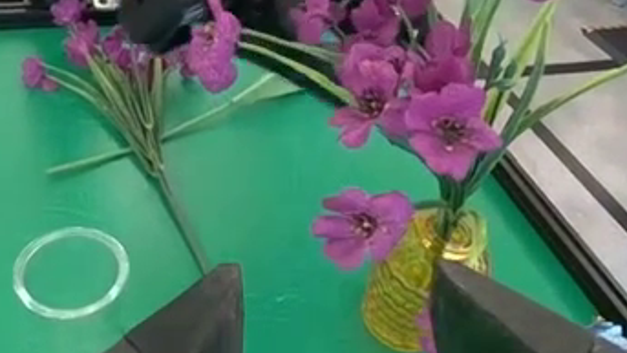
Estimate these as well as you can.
What movement along the gripper's own three axes takes its tips to the vase @ (x=395, y=299)?
(A) right by 0.066 m, down by 0.141 m, forward by 0.233 m
(B) left by 0.066 m, up by 0.141 m, forward by 0.233 m
(C) left by 0.066 m, down by 0.141 m, forward by 0.233 m
(D) right by 0.066 m, up by 0.141 m, forward by 0.233 m
Answer:
(A) right by 0.066 m, down by 0.141 m, forward by 0.233 m
